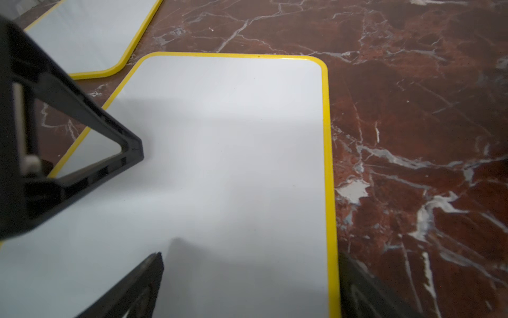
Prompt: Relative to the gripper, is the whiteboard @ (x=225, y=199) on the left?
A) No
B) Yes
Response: B) Yes

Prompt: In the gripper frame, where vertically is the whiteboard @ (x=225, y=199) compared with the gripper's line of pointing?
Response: up: 0.5 inches

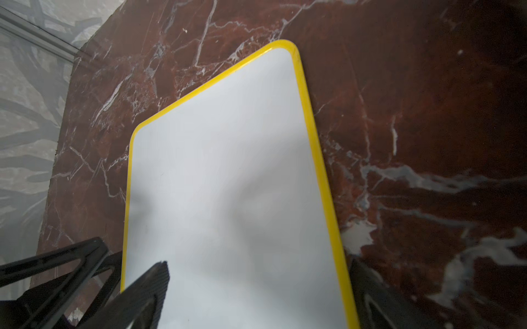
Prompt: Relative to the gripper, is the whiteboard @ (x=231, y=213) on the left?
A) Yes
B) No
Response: A) Yes

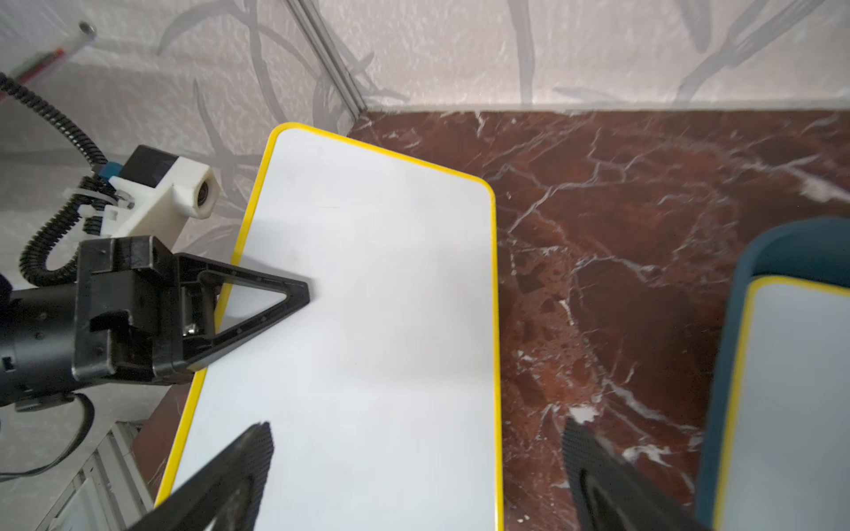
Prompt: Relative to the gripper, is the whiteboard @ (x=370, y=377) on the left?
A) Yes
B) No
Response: A) Yes

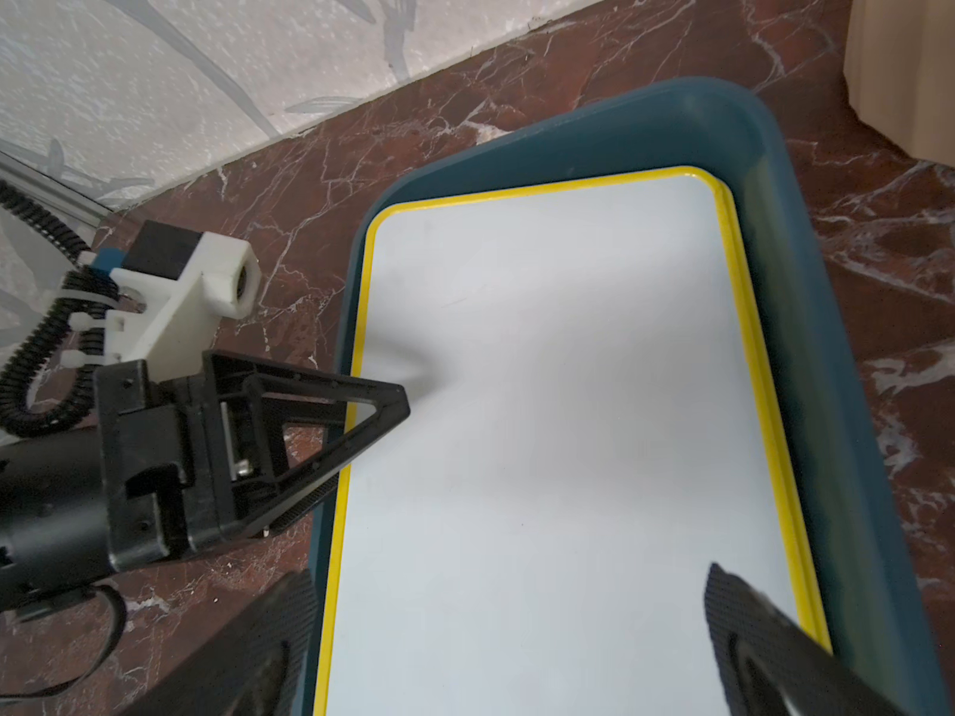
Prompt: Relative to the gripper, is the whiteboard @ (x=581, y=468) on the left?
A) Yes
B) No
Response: B) No

